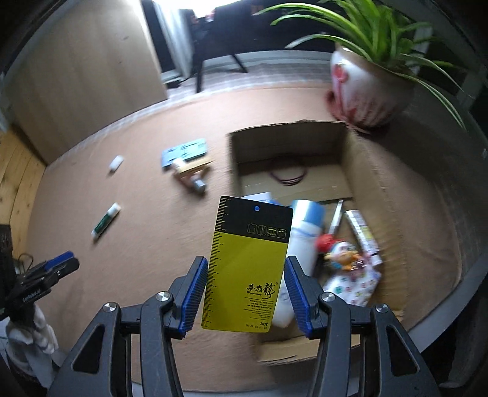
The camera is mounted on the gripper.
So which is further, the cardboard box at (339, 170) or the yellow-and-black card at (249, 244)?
the cardboard box
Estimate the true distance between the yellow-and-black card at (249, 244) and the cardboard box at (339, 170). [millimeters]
320 mm
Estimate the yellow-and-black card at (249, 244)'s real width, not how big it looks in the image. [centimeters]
4.6 cm
